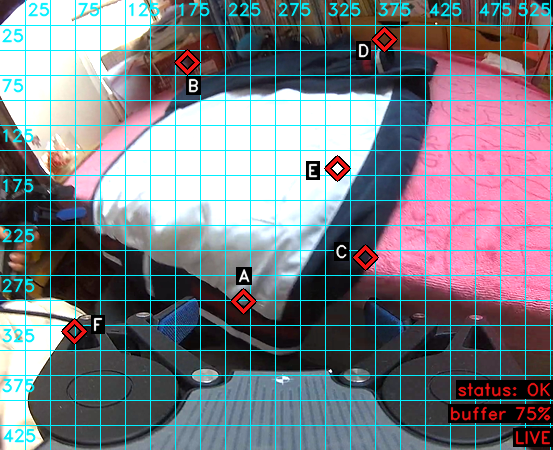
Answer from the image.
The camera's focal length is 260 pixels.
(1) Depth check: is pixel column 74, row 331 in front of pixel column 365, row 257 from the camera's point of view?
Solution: yes
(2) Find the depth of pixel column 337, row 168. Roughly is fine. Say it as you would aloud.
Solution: twenty centimetres
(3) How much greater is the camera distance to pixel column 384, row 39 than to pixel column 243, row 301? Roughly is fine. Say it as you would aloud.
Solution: twenty-three centimetres
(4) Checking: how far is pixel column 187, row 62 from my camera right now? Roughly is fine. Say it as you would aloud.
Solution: sixty-six centimetres
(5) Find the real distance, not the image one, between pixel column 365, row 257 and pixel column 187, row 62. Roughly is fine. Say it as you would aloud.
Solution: eighty-five centimetres
